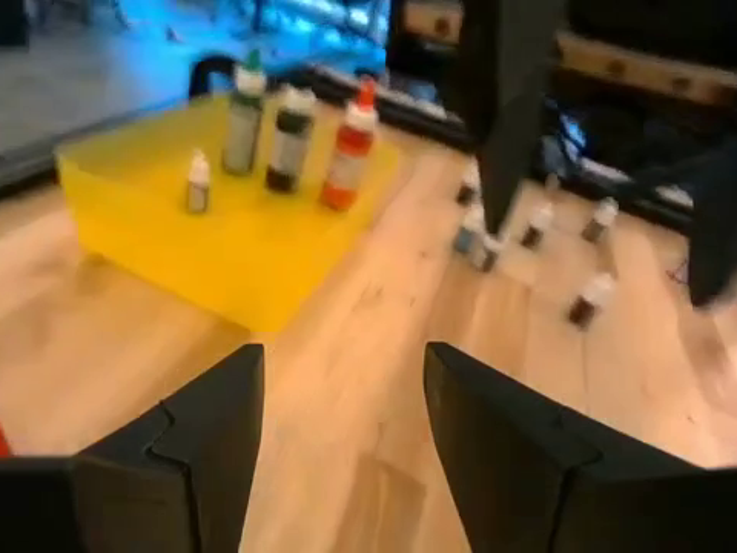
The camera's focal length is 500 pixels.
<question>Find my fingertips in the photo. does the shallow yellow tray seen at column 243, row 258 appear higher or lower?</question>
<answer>In the photo, the shallow yellow tray seen at column 243, row 258 appears higher than the fingertips.</answer>
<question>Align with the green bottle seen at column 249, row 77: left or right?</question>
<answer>To reach the green bottle seen at column 249, row 77, the hand has to go left.</answer>
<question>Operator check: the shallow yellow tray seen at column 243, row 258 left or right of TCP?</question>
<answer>With the gripper as reference, the shallow yellow tray seen at column 243, row 258 sits to the left.</answer>
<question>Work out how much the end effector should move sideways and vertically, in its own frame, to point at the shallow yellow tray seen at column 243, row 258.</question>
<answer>The in-plane displacement from the gripper axis to the shallow yellow tray seen at column 243, row 258 amounts to 0.047 metres left and 0.034 metres down.</answer>
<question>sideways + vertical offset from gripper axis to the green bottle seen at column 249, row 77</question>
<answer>Aligning the claw with the green bottle seen at column 249, row 77 in gripper coordinates takes 0.060 metres left and 0.076 metres up.</answer>
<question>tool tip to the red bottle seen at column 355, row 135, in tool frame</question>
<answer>Reaching the red bottle seen at column 355, row 135 means the fingers travel 0.036 metres right, 0.026 metres up and 0.372 metres forward.</answer>
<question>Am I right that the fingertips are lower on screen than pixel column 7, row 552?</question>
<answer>No.</answer>
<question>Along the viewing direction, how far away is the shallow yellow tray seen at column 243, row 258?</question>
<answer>From the viewpoint of this photo, the shallow yellow tray seen at column 243, row 258 is 0.301 metres away.</answer>
